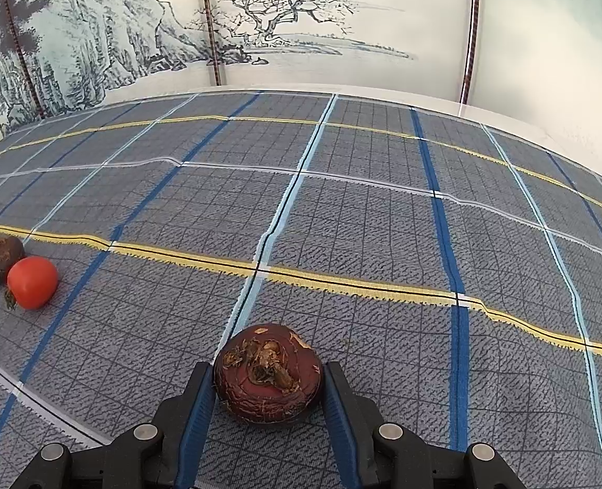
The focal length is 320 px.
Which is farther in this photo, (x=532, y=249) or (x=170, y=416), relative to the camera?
(x=532, y=249)

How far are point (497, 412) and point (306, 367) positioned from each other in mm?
91

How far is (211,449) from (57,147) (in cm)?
46.5

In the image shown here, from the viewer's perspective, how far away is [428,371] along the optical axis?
0.412ft

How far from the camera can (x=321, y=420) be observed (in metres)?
0.111

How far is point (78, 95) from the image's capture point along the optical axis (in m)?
0.580

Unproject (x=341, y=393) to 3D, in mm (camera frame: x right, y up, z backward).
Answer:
(14, -47, -94)

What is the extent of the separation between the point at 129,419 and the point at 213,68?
656mm

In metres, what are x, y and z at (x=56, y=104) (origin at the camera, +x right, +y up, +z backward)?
(-0.595, 0.387, -0.583)

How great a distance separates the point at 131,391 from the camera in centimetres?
11.5

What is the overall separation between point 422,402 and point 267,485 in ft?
0.231

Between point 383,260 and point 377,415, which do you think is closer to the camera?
point 377,415

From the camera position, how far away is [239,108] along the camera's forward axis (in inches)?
14.60

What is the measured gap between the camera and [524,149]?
1.091 feet

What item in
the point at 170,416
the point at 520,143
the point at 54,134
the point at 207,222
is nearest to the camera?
the point at 170,416

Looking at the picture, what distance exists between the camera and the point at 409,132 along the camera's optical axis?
0.319 meters

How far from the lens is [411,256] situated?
17.8cm

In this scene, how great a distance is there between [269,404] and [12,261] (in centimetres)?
21.0

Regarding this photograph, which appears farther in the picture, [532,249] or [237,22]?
[237,22]

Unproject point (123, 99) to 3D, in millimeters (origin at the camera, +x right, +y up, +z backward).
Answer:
(-390, 351, -606)

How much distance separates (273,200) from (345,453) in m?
0.171

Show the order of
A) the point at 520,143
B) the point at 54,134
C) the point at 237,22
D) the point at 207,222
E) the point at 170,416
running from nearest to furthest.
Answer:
1. the point at 170,416
2. the point at 207,222
3. the point at 520,143
4. the point at 54,134
5. the point at 237,22

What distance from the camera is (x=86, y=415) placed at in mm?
103
